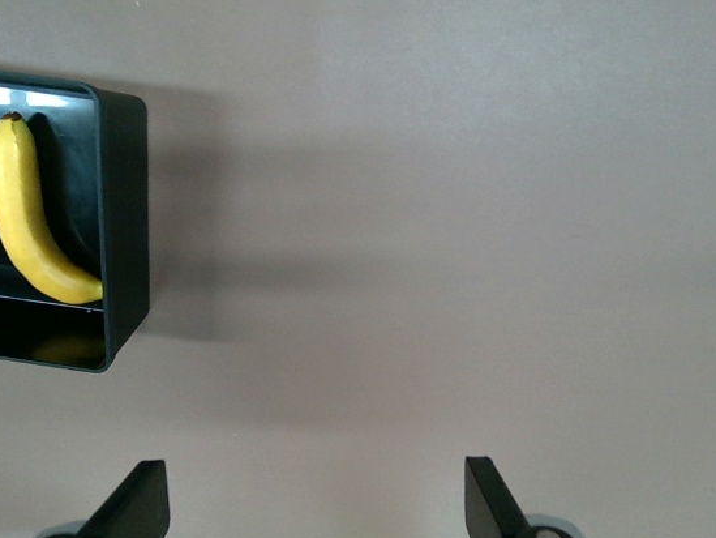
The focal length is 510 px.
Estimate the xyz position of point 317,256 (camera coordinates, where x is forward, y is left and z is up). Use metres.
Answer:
(0.499, 0.040, 0.012)

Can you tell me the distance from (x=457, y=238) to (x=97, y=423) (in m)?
0.462

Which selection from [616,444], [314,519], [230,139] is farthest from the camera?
[314,519]

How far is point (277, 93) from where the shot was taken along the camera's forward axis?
0.454 meters

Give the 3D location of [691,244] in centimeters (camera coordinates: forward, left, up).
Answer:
(47.6, -31.3, 2.3)

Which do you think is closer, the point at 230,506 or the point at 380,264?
the point at 380,264

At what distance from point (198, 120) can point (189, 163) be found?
41mm

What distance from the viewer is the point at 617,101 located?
1.448 ft

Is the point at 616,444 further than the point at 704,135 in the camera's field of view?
Yes

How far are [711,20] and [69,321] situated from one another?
64.2 centimetres

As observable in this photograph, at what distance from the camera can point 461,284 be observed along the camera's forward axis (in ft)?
1.641

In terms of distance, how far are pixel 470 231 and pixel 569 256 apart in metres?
0.099

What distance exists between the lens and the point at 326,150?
0.468 meters

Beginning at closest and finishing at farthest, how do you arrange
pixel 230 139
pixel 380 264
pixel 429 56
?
pixel 429 56 < pixel 230 139 < pixel 380 264

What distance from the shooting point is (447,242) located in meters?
0.488

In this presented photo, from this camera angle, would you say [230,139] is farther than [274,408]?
No

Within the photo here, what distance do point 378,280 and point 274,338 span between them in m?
0.128

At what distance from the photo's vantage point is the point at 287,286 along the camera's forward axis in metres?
0.511

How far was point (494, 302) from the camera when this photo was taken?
504 mm

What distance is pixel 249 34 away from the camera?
441mm

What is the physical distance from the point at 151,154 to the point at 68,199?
10.2 cm

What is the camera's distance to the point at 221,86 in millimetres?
455

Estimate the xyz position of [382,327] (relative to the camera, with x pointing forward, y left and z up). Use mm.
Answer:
(520, -25, -60)
